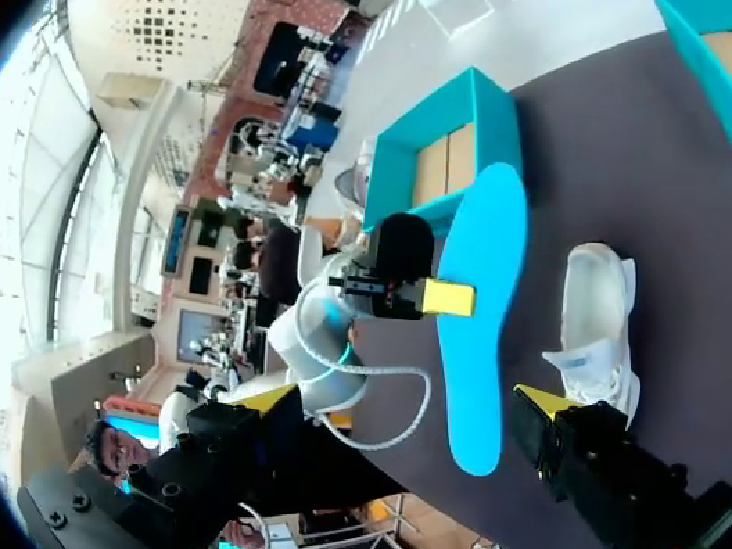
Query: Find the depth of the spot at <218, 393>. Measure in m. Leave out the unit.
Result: 2.51
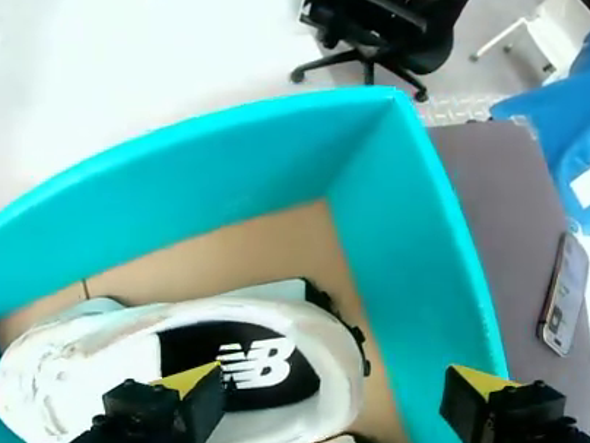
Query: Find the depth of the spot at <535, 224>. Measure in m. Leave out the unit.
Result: 0.28
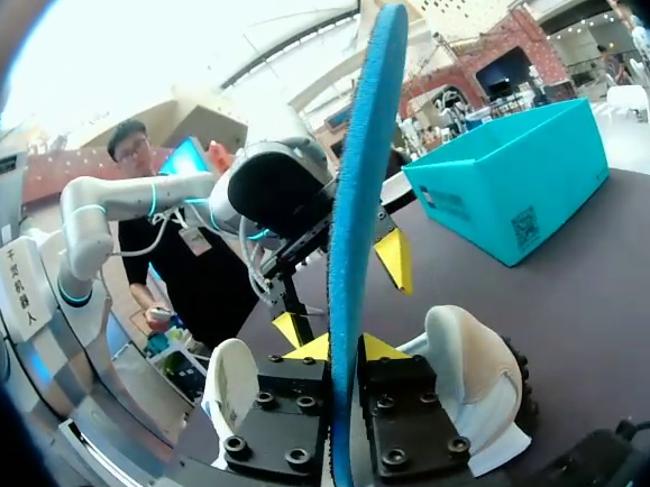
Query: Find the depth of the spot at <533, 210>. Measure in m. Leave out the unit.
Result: 0.20
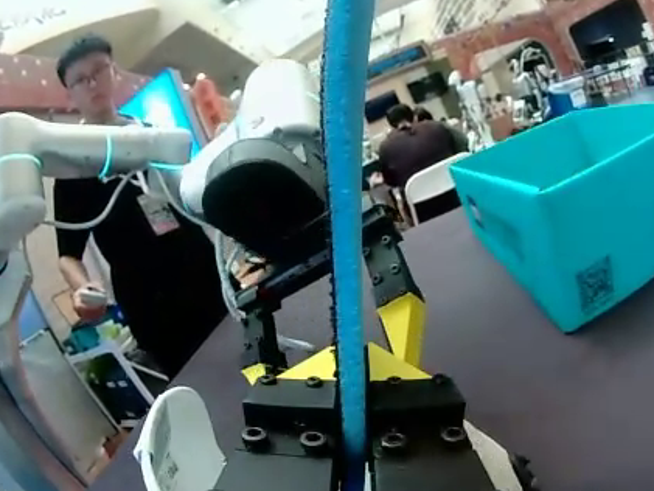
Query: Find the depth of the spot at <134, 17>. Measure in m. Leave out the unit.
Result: 3.89
